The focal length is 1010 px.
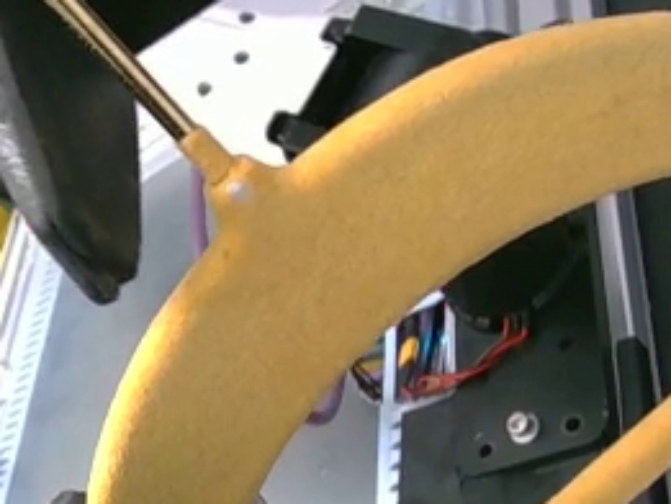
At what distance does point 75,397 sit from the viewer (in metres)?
0.718

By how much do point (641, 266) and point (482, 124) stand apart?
1.206ft

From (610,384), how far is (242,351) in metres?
0.335

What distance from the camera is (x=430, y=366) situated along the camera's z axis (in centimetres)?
49.9

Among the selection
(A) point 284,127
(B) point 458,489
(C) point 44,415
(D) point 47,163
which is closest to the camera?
(D) point 47,163

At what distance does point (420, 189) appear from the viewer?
4.41 inches

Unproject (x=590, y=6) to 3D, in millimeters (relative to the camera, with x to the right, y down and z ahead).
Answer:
(130, -126, 569)

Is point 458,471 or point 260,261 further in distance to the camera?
point 458,471

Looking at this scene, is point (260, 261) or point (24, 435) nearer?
point (260, 261)

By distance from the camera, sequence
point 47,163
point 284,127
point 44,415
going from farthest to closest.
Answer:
point 44,415 → point 284,127 → point 47,163

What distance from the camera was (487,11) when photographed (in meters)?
0.635

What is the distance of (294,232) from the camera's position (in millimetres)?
109

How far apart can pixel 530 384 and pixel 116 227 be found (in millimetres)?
355

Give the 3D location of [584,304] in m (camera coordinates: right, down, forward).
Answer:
(0.105, 0.024, 0.449)

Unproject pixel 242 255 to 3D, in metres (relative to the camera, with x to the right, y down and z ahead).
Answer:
(-0.010, 0.000, 0.108)

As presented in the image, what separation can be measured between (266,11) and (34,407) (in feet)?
1.140

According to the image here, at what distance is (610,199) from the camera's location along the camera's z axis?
47.9 centimetres

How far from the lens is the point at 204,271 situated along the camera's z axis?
109 millimetres

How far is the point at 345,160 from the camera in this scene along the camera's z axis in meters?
0.109

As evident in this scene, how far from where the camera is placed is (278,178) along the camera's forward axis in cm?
10.8

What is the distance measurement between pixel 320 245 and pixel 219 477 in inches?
1.19

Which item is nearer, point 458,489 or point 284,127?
point 284,127

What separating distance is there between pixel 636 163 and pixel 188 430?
0.058 meters
